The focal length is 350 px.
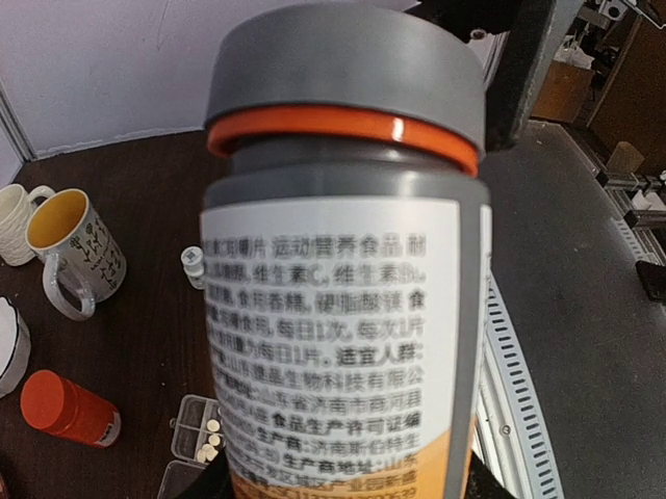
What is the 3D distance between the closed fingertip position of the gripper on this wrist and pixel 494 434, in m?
0.30

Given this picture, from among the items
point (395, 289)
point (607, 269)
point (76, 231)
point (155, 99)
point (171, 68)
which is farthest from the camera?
point (155, 99)

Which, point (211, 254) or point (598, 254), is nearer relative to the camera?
point (211, 254)

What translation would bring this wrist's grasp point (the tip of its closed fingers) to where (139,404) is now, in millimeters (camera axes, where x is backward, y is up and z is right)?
(-210, -98, -212)

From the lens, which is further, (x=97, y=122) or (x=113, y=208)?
(x=97, y=122)

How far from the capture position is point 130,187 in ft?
1.57

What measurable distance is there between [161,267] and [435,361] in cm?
43.1

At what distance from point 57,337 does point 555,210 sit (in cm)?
76.1

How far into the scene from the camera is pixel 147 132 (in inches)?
23.88

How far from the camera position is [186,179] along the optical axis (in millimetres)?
495

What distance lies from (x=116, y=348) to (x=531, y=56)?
432 mm

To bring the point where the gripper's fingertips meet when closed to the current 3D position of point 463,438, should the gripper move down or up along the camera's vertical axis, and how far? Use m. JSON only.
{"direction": "up", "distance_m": 0.025}

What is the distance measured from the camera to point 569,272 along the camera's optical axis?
44.3 centimetres

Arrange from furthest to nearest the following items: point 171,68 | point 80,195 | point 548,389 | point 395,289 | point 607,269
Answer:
1. point 171,68
2. point 607,269
3. point 548,389
4. point 80,195
5. point 395,289

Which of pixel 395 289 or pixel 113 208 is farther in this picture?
pixel 113 208

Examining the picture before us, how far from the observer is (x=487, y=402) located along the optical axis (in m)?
0.33

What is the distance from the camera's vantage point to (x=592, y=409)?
32.6 cm

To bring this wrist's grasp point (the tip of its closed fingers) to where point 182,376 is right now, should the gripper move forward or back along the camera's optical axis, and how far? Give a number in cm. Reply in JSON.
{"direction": "forward", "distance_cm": 23.4}

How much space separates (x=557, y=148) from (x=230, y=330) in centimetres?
80.9

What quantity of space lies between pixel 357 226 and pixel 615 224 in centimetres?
70.6

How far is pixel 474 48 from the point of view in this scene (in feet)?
1.86

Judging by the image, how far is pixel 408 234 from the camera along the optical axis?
3.9 centimetres

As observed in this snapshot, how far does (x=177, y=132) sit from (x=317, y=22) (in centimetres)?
64.4

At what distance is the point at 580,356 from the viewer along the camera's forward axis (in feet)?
1.20

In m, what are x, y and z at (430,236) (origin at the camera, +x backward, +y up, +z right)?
(-0.041, 0.003, 0.010)

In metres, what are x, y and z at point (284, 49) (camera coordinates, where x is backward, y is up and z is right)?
(-0.039, 0.027, -0.007)

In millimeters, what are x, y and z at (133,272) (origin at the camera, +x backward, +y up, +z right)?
(-393, -16, -266)
